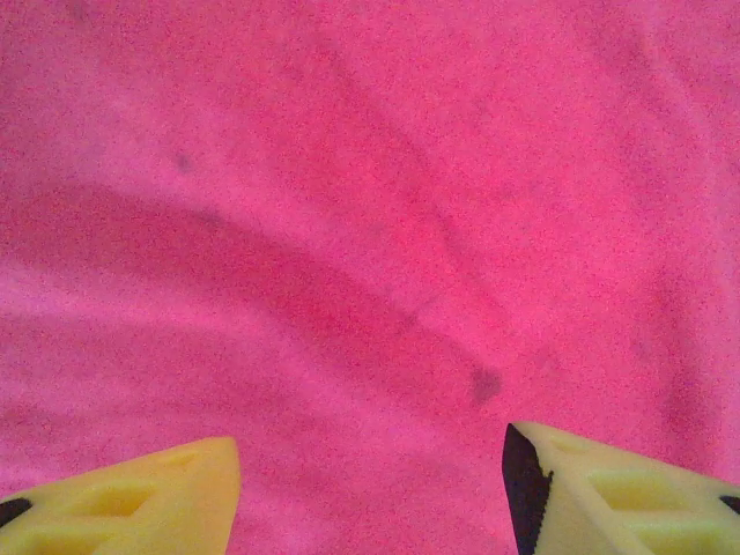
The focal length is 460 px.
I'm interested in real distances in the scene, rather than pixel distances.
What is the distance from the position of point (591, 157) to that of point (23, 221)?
190mm

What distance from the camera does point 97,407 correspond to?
0.461 feet

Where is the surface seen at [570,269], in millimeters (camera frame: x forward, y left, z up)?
(175, -80, 3)

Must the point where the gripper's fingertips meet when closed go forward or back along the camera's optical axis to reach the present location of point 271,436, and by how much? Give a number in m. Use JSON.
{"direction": "forward", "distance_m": 0.062}

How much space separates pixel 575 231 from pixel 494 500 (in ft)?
0.36

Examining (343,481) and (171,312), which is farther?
(343,481)

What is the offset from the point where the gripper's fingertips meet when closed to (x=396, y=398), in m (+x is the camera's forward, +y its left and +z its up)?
(0.071, -0.010, -0.009)

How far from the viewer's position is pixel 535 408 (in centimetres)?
18.0

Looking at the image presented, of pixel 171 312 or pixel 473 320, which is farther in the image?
pixel 473 320

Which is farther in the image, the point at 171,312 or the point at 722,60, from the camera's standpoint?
the point at 722,60

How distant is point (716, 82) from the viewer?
0.18 metres

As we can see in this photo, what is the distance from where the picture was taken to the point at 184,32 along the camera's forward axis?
5.20 inches

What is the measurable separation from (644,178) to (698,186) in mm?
28

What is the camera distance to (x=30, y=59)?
0.12 metres

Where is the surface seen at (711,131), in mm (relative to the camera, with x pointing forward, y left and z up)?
(182, -140, 60)

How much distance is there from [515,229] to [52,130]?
151mm

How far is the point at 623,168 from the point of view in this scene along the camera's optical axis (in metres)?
0.17

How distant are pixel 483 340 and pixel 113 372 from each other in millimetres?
126

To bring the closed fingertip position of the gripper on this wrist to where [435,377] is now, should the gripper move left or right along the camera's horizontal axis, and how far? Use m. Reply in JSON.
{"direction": "right", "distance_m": 0.025}

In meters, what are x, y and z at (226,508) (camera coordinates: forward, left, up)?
(0.087, 0.027, -0.044)

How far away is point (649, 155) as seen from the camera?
176 millimetres

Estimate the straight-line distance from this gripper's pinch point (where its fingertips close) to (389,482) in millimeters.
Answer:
86

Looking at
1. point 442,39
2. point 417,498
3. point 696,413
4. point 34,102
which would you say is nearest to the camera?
point 34,102

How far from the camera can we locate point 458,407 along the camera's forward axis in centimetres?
17.1

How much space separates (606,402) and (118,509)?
0.18m

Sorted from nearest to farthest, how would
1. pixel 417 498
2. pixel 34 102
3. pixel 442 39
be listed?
pixel 34 102 → pixel 442 39 → pixel 417 498

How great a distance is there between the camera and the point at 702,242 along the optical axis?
0.19 m
